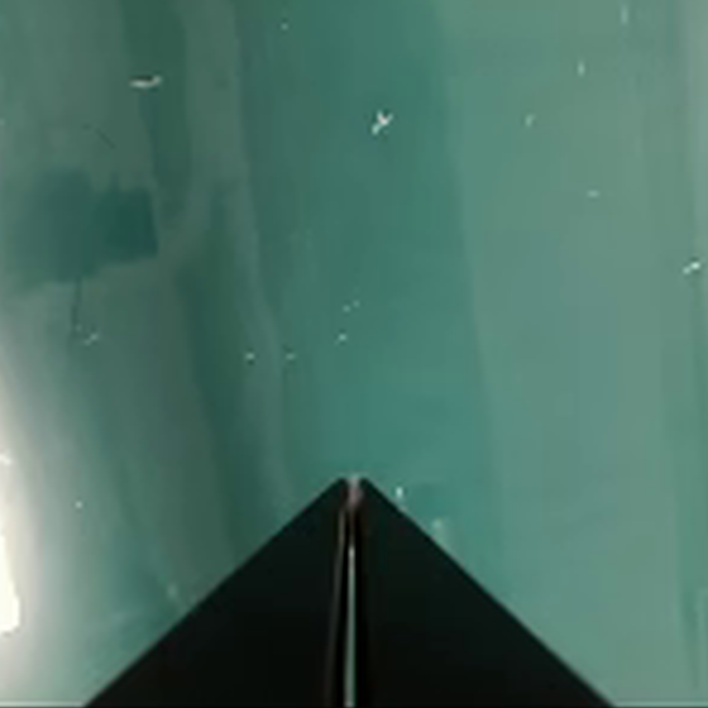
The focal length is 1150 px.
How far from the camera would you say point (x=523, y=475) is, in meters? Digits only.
0.434

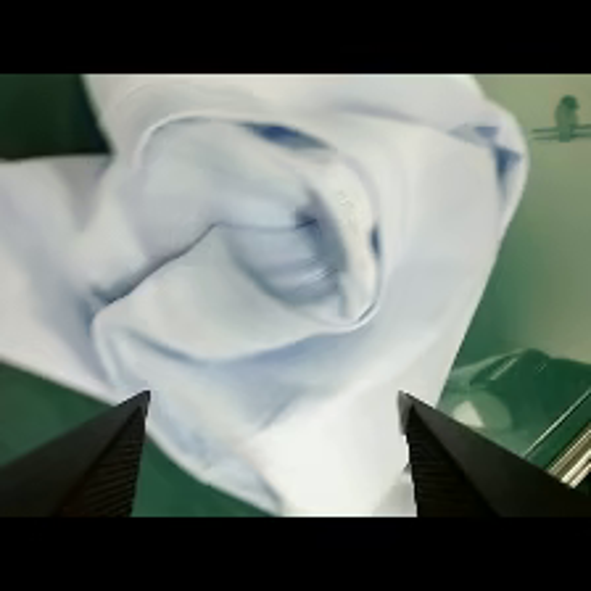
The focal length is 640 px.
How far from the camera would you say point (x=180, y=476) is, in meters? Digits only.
0.333

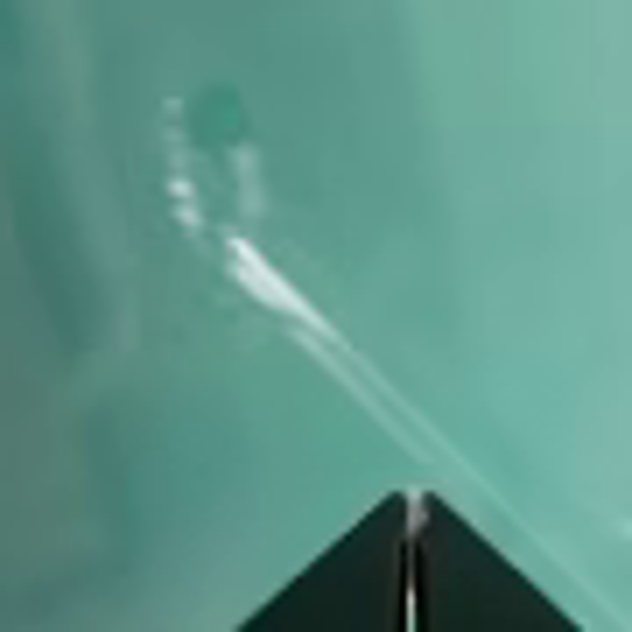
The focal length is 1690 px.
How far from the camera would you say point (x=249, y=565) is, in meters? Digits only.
0.369

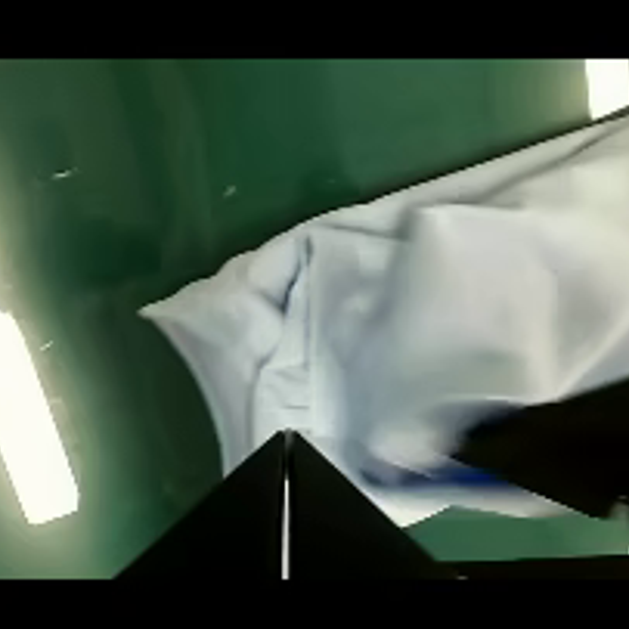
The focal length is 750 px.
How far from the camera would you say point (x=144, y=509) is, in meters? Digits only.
0.393

